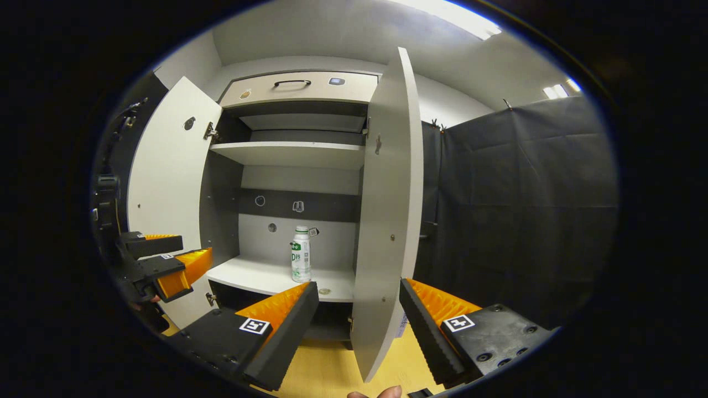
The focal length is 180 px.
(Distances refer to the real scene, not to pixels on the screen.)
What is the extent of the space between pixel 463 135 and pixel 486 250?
0.876m

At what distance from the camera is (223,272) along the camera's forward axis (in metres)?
0.433

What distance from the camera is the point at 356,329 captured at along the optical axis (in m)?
0.349

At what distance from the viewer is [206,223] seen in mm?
408

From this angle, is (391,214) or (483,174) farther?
(483,174)

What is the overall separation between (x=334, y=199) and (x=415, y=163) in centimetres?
57.7

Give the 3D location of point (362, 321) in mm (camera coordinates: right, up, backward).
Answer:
(15, -295, -307)

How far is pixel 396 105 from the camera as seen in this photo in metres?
0.211

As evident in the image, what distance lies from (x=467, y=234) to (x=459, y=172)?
465 millimetres

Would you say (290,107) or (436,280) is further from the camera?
(436,280)

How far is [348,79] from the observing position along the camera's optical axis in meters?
0.420

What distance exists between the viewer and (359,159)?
549 millimetres

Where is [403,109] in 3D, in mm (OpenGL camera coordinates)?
(61, 133, -186)

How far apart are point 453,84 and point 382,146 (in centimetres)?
292.0

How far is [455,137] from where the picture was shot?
1.072 metres

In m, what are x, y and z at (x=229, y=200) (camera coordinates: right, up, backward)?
(-0.495, 0.013, -0.573)

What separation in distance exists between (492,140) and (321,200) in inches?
41.92

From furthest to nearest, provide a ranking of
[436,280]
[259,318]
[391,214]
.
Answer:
[436,280] → [391,214] → [259,318]

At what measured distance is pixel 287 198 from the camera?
0.698m

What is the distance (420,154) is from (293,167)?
0.635 metres

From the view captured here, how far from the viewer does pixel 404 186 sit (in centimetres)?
18.3

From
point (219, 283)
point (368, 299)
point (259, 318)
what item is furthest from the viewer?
point (219, 283)

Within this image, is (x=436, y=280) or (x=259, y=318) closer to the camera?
(x=259, y=318)
